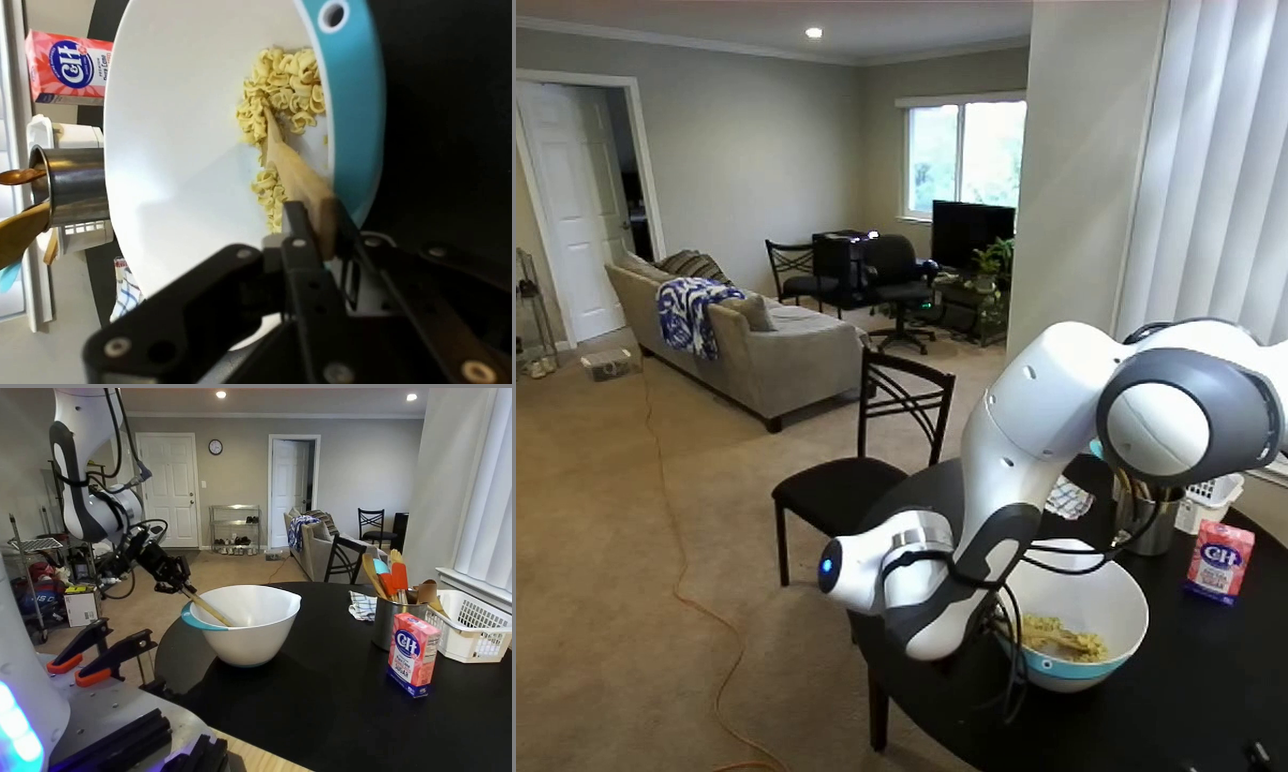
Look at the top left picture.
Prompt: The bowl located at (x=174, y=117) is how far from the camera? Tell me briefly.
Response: Somewhere near 41.1 cm.

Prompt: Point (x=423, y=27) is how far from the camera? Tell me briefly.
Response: Somewhere near 30.4 cm.

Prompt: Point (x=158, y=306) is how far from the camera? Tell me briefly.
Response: Somewhere near 9.8 cm.

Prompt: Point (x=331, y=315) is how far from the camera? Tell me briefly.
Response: Somewhere near 8.8 cm.

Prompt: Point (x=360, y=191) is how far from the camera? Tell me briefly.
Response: Somewhere near 18.5 cm.

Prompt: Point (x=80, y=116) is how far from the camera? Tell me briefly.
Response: Somewhere near 93.4 cm.

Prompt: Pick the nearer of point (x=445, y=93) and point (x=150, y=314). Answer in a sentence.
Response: Point (x=150, y=314) is closest.

